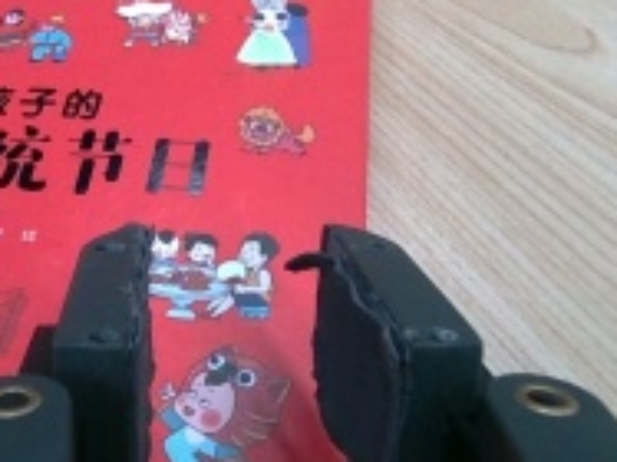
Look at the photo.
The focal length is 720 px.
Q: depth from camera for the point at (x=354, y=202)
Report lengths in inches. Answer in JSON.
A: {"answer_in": 6.0}
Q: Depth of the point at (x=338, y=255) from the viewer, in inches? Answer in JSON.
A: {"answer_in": 3.6}
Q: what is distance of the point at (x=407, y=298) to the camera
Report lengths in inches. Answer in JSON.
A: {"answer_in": 3.2}
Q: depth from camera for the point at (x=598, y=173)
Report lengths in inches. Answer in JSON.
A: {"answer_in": 6.8}
